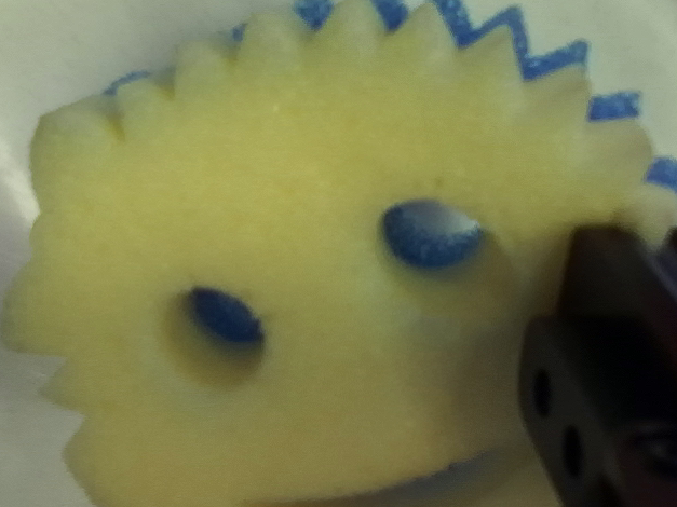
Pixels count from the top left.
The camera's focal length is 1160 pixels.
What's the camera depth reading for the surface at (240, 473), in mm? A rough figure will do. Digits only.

173

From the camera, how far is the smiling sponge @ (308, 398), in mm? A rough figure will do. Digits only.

168

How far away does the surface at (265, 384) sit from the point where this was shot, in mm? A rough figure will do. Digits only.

168

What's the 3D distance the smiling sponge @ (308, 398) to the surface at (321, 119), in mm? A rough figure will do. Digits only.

42

